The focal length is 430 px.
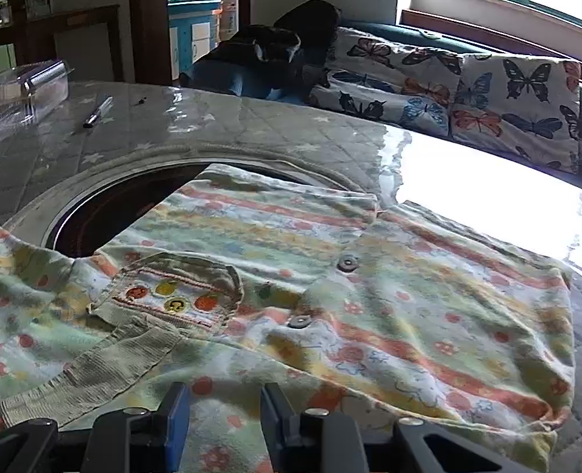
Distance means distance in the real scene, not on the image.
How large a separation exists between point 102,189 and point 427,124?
1.511 meters

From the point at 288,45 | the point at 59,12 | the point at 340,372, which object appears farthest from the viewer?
the point at 59,12

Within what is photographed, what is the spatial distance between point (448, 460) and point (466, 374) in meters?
0.155

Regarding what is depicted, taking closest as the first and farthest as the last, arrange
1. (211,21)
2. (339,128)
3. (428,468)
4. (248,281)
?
(428,468) → (248,281) → (339,128) → (211,21)

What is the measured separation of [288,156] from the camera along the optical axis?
0.449 meters

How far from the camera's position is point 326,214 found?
1.163 ft

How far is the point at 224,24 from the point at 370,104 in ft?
9.059

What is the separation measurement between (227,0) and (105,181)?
13.661 ft

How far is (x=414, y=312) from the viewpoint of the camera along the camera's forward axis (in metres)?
0.253

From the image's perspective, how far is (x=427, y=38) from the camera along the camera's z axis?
177.2cm

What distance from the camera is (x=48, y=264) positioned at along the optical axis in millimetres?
255

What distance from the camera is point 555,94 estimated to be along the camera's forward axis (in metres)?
1.507

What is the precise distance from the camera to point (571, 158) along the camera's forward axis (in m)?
1.528

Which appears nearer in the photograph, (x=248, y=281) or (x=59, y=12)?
(x=248, y=281)

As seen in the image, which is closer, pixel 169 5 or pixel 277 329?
pixel 277 329

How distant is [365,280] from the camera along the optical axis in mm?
277

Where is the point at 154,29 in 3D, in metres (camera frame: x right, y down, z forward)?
(-0.836, -1.395, 2.517)

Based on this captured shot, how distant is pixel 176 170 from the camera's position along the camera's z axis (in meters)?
0.413

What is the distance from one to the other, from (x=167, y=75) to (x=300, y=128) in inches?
100.12

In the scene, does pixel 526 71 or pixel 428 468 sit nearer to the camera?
pixel 428 468

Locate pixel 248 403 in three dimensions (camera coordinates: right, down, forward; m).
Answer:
(-0.017, 0.070, 0.170)

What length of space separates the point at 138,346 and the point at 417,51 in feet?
6.088

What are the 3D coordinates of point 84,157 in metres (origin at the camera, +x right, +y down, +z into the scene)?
(-0.223, -0.092, 0.431)
